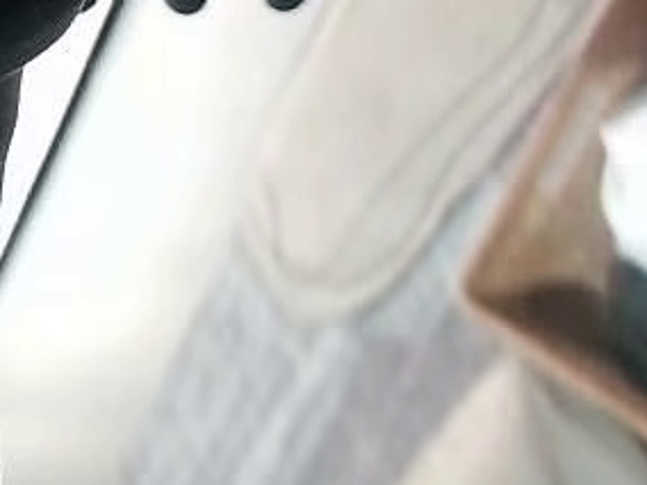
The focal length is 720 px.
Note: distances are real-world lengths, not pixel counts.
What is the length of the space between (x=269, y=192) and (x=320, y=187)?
0.120m

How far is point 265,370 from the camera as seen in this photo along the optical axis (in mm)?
1051

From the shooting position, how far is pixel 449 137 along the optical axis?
0.888 m

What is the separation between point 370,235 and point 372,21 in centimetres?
32.0

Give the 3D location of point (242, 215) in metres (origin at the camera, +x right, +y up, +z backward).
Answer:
(-0.132, 0.046, -1.178)

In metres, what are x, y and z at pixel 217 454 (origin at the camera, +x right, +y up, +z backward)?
(-0.161, -0.319, -1.096)

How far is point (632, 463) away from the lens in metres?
0.469

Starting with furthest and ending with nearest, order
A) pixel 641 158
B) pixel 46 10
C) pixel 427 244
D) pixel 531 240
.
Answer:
pixel 427 244, pixel 531 240, pixel 641 158, pixel 46 10

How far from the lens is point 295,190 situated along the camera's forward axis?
1.084m

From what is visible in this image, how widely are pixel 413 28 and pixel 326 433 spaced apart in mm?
542

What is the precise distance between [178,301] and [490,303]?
823 millimetres

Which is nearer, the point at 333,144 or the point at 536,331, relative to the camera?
the point at 536,331

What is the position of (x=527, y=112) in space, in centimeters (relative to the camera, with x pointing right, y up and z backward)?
(21.7, 14.3, -81.8)

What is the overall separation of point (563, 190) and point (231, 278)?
0.705 m

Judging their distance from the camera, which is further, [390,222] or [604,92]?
[390,222]

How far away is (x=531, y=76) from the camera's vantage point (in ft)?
2.696

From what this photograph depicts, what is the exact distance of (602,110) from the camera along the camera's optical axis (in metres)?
0.524

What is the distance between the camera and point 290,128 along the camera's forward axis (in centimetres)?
112.7

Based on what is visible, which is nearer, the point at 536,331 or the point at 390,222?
the point at 536,331

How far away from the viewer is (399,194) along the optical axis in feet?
3.044

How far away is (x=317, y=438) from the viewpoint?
94.8cm

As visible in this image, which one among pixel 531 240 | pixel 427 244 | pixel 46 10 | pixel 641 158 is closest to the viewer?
pixel 46 10

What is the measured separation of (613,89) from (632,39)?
34mm
